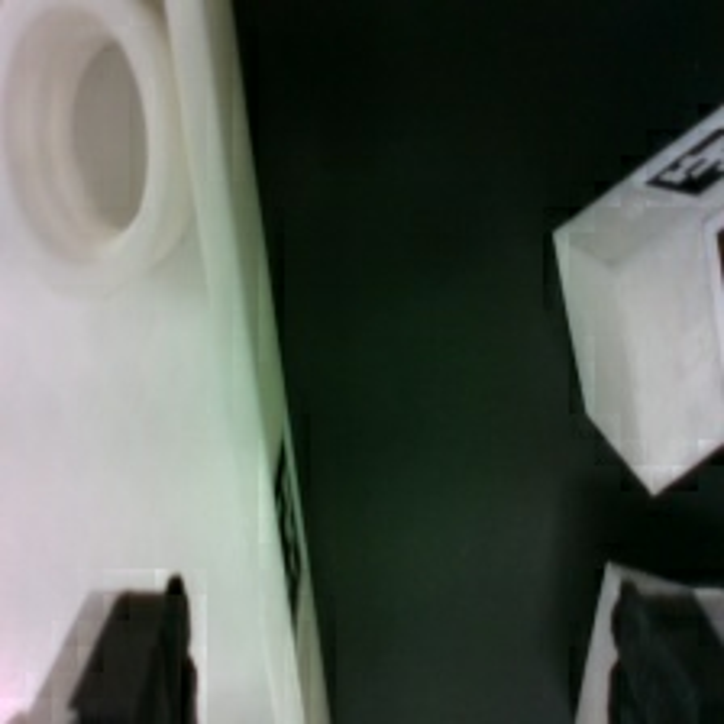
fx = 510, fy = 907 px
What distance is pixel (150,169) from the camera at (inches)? 3.8
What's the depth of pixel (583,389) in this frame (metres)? 0.137
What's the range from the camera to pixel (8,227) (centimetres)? 12.0
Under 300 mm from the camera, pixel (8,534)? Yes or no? yes
